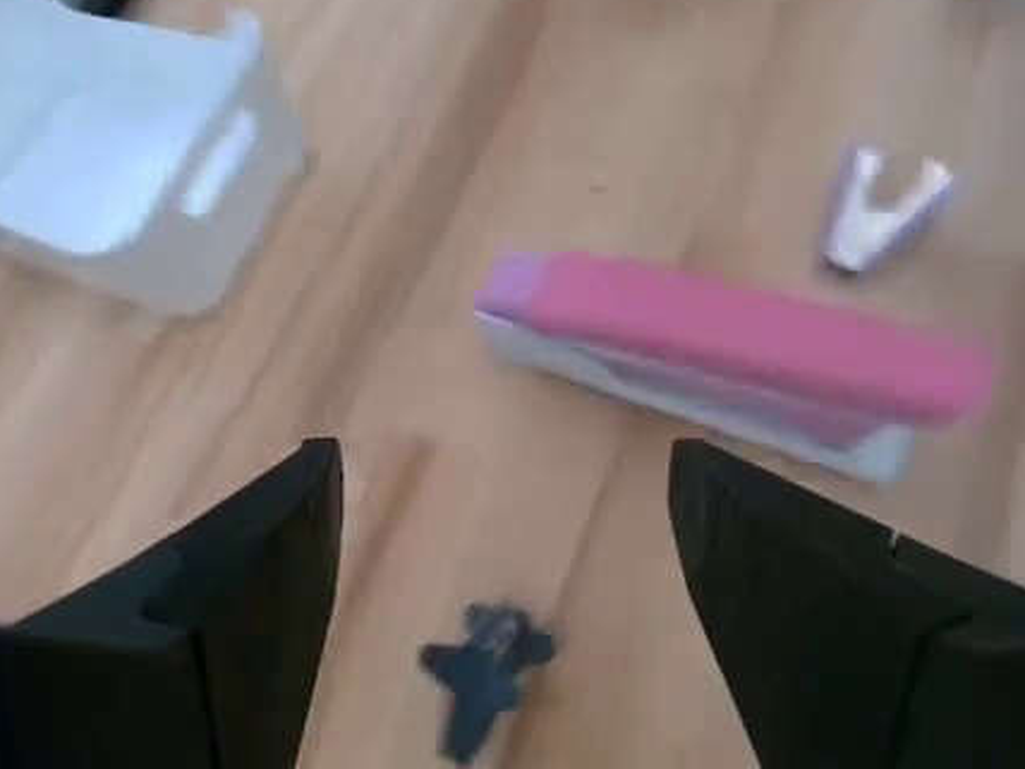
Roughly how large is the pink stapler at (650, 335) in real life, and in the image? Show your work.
True span ≈ 16.6 cm
Edge pixels: (483, 287), (950, 421)
Span in pixels = √((950 - 483)² + (421 - 287)²) = 486 px
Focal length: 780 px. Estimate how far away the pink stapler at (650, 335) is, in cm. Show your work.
Depth = focal length · true span / span in pixels = 780 · 16.6 / 486 = 26.6 cm
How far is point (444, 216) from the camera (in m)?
0.383
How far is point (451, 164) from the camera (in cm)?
39.5
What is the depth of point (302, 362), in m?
0.367
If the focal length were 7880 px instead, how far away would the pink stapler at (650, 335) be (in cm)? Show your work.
Depth = focal length · true span / span in pixels = 7880 · 16.6 / 486 = 269.2 cm
